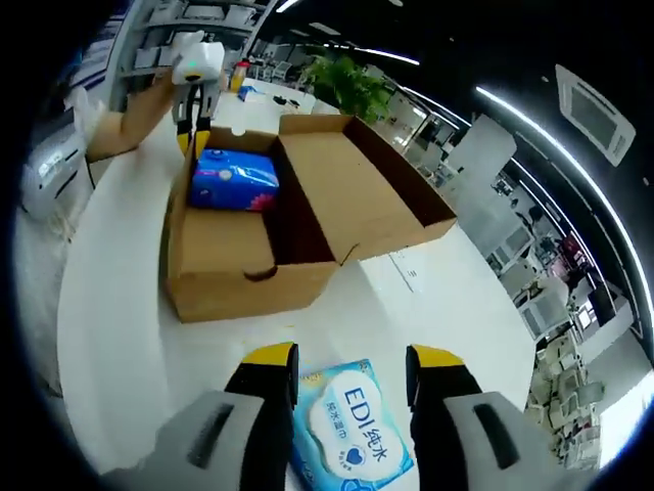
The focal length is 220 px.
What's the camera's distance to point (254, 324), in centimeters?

22 cm.

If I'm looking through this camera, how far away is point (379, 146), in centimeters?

34 cm.

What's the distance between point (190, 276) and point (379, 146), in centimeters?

34 cm.

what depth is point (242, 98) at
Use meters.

0.69 m.

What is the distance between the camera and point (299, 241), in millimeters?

263 mm.

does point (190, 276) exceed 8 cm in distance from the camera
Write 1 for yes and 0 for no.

1

